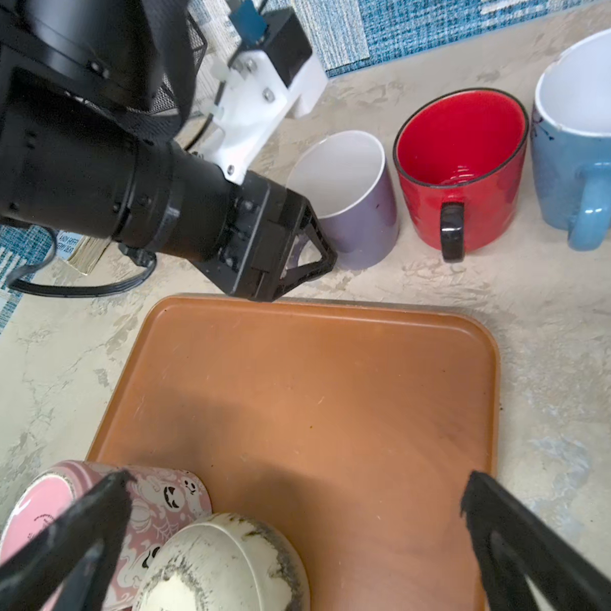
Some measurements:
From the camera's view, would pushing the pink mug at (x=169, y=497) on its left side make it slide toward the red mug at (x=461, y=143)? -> yes
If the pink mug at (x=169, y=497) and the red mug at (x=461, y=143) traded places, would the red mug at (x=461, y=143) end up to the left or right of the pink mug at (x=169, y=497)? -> left
